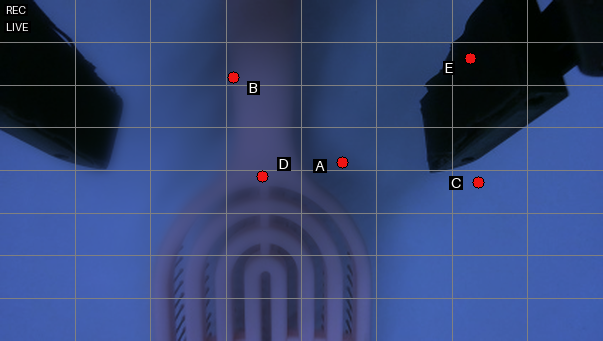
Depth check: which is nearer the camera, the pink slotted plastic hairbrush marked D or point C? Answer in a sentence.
The closer one is the pink slotted plastic hairbrush marked D.
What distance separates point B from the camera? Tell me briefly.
Depth: 101 mm.
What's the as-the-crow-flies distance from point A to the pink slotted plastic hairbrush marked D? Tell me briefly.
Around 43 mm, point to point.
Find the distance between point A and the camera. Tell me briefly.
Depth: 135 mm.
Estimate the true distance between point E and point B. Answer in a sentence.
It comes to 68 mm.
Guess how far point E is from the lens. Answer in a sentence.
The depth is 69 mm.
